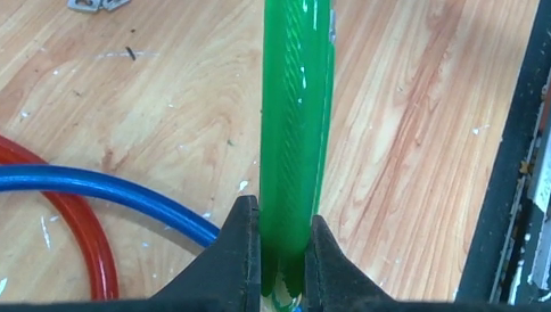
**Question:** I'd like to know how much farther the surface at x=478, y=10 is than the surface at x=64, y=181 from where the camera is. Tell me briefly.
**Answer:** The surface at x=478, y=10 is farther by 14.1 cm.

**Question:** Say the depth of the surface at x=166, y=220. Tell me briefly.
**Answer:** Around 24.1 cm.

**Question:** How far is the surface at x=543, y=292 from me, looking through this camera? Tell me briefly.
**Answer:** The camera is 29.0 cm from the surface at x=543, y=292.

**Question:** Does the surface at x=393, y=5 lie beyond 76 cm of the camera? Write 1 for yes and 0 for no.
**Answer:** 0

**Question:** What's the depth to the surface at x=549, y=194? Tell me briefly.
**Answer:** 32.1 cm, roughly.

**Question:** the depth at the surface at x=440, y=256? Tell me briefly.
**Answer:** The depth is 28.4 cm.

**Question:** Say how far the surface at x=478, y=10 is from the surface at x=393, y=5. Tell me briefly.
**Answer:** Roughly 7.3 cm in a straight line.

